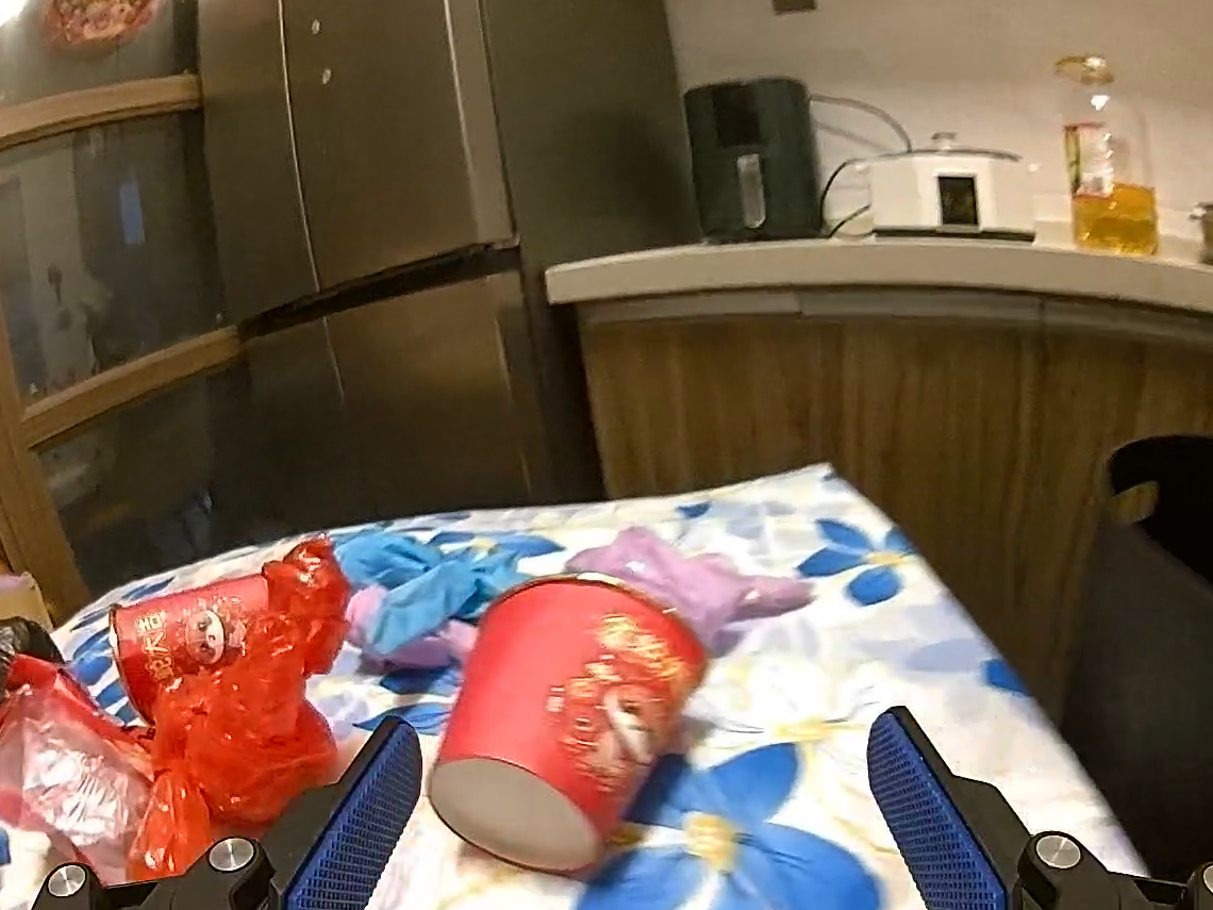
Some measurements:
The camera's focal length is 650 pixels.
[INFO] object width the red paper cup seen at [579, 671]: 0.06 metres
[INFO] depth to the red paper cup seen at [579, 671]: 0.19 metres
